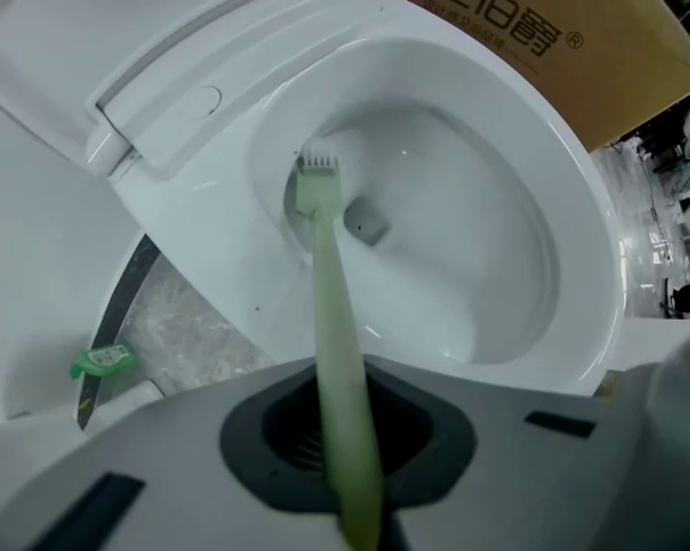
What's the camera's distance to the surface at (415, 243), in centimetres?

35.4cm

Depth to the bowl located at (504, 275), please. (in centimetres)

27.6cm

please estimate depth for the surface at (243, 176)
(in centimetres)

11.4cm

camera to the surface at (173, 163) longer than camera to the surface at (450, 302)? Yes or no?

no

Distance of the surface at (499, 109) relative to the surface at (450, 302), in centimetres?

25.8cm

